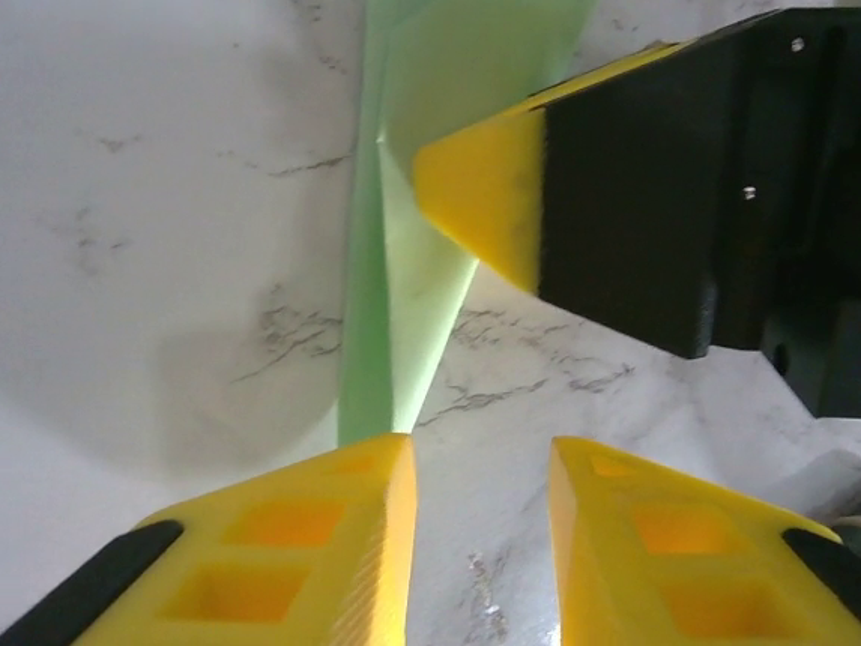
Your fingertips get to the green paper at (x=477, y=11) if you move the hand 0 cm to the left, 6 cm up and 10 cm forward.
